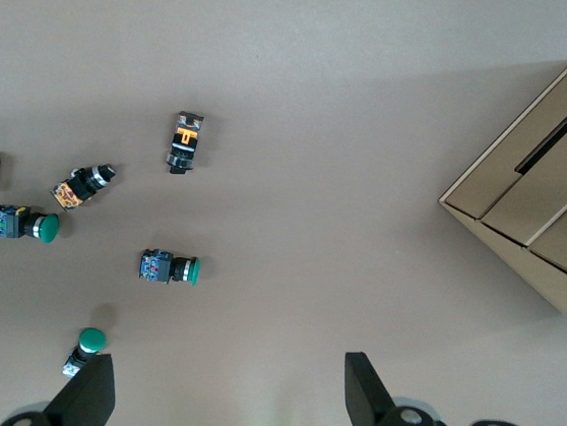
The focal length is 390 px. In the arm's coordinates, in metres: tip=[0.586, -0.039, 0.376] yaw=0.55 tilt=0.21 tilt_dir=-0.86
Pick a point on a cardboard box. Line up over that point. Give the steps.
Cardboard box: pixel (515, 196)
Spot straight below the gripper: (234, 171)
Gap right in the picture ≈ 0.317 m
Gap up in the picture ≈ -0.013 m
Picture right, in the arm's axes = (cos(yaw), sin(yaw)) = (cos(0.55), sin(0.55)) = (0.853, 0.523)
Picture up, in the arm's axes = (-sin(yaw), cos(yaw)) = (-0.523, 0.853)
Move = gap right × picture right + gap up × picture up = 0.317 × (0.853, 0.523) + (-0.013) × (-0.523, 0.853) = (0.277, 0.155) m
Goal = tip + move = (0.586, -0.039) + (0.277, 0.155) = (0.863, 0.116) m
Distance to move = √(0.277² + 0.155²) = 0.317 m
Lined up before moving (within 0.02 m)? 0.317 ≥ 0.02, so no
